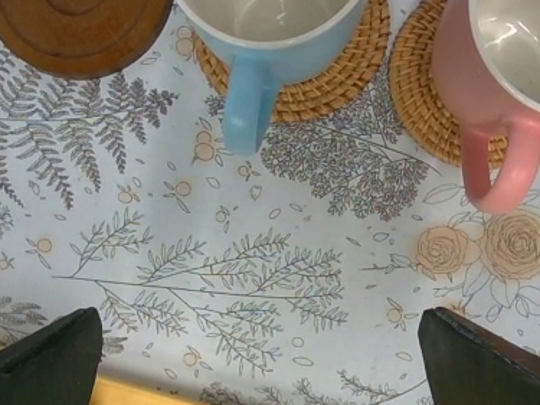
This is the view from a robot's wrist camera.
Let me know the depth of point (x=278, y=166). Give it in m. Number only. 0.316
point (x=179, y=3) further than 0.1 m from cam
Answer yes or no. Yes.
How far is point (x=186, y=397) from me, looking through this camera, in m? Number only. 0.313
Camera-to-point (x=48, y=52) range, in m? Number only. 0.317
